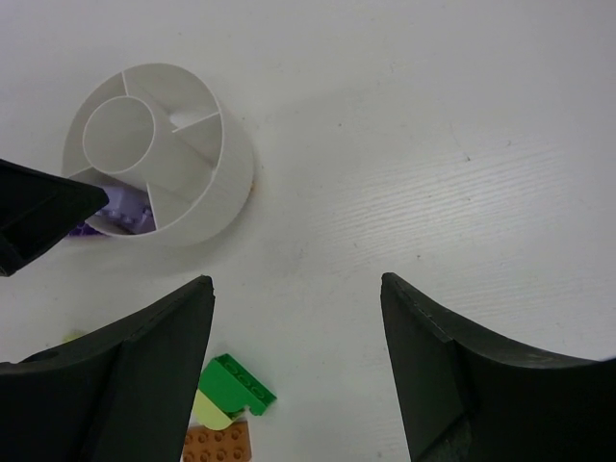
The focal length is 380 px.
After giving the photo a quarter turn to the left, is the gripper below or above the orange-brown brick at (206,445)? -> above
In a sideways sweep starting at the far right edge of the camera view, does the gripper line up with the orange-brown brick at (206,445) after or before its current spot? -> after
